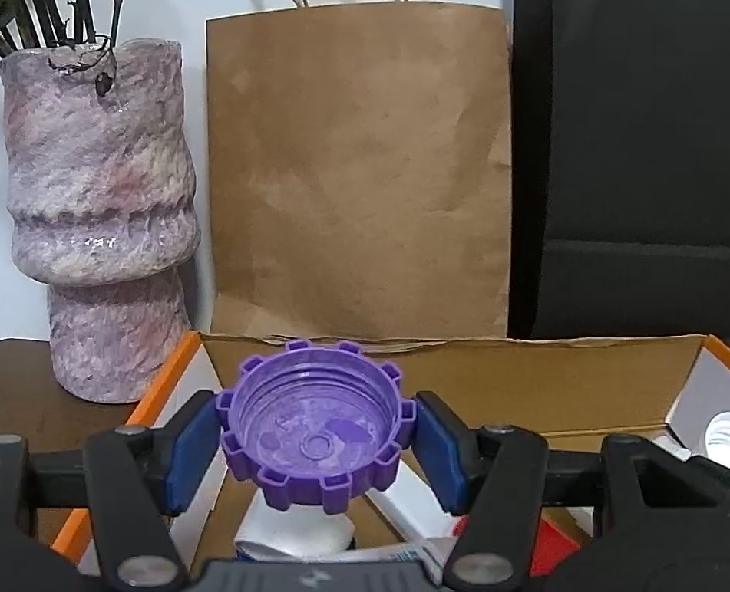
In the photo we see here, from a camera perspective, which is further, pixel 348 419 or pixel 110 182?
pixel 110 182

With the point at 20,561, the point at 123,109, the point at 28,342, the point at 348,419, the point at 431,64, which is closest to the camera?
the point at 20,561

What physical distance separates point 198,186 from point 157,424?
0.711 feet

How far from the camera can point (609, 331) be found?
0.345 meters

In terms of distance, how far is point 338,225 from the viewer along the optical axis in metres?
0.369

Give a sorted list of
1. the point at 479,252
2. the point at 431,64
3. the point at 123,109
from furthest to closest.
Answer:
the point at 479,252 > the point at 431,64 > the point at 123,109

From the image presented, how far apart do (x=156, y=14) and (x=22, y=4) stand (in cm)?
12.8

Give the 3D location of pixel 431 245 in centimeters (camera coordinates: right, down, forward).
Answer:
(4.2, -3.2, 36.4)

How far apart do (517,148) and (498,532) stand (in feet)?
1.072

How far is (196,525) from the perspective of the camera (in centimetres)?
25.8

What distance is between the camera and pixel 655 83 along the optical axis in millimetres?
298

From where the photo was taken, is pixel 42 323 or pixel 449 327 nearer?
pixel 449 327

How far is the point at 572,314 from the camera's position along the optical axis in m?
0.341

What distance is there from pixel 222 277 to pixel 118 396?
0.377ft

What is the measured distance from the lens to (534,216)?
0.338 metres

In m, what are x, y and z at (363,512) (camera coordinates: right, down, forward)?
(0.001, 0.116, 0.291)

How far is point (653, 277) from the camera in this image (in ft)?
1.094

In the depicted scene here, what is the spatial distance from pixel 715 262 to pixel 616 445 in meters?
0.299

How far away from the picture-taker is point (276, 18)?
0.348 m

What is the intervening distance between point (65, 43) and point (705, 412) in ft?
1.482

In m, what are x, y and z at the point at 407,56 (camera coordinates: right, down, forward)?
(0.029, -0.151, 0.339)

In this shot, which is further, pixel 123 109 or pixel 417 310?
pixel 417 310

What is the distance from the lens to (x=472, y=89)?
0.344 m
